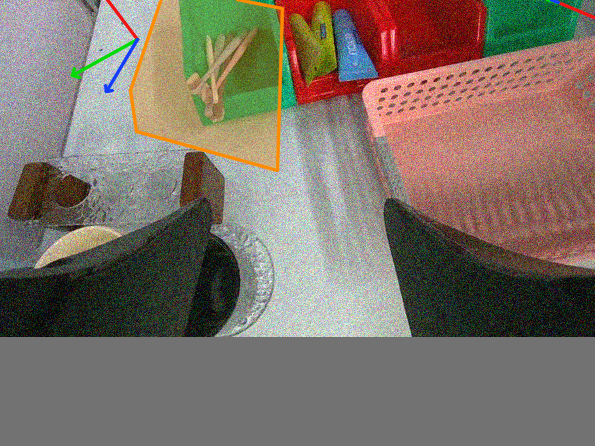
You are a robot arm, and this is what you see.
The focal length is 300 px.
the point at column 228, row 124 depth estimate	16 in
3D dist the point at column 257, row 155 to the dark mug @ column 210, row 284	6 in
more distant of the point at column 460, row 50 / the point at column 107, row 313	the point at column 460, row 50
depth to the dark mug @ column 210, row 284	13 in
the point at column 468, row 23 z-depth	15 in
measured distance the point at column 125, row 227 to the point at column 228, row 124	7 in
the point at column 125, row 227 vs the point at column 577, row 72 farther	the point at column 577, row 72
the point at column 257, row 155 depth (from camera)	15 in
